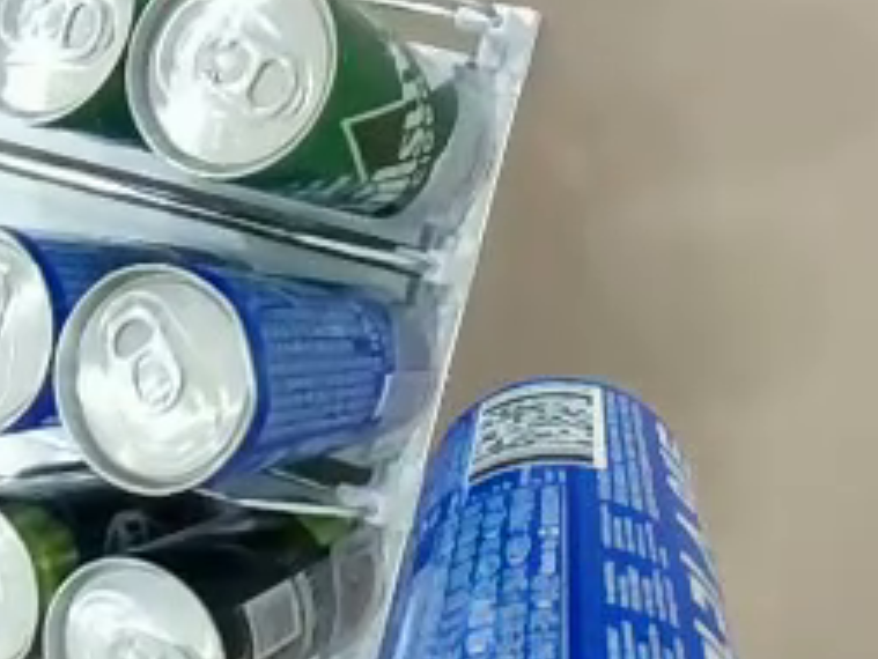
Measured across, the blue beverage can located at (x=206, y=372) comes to 0.048m.
